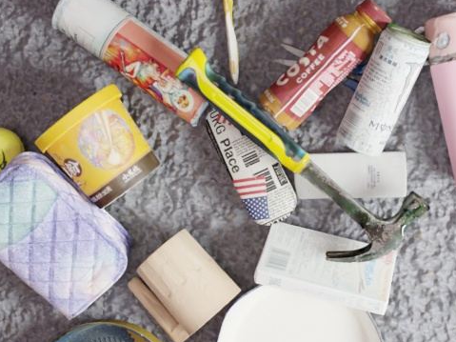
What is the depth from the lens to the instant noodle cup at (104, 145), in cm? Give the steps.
Edge pixels: (40, 151), (120, 90)
Real span parallel to the image plane ≈ 12.2 cm
Span in pixels = sqrt((120 - 40)^2 + (151 - 90)^2) = 101 px
Focal length ≈ 870 px
Depth = focal length * real span / span in pixels = 870 * 12.2 / 101 = 105.1 cm
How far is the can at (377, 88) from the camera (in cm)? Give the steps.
Edge pixels: (411, 30), (353, 150)
Real span parallel to the image plane ≈ 15.4 cm
Span in pixels = sqrt((411 - 353)^2 + (150 - 30)^2) = 133 px
Depth = focal length * real span / span in pixels = 870 * 15.4 / 133 = 100.7 cm
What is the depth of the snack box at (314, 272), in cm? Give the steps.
Edge pixels: (262, 250), (392, 283)
Real span parallel to the image plane ≈ 15.9 cm
Span in pixels = sqrt((392 - 262)^2 + (283 - 250)^2) = 134 px
Depth = focal length * real span / span in pixels = 870 * 15.9 / 134 = 103.2 cm
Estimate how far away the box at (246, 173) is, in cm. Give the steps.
Edge pixels: (212, 108), (271, 225)
Real span parallel to the image plane ≈ 16.0 cm
Span in pixels = sqrt((271 - 212)^2 + (225 - 108)^2) = 131 px
Depth = focal length * real span / span in pixels = 870 * 16.0 / 131 = 106.3 cm
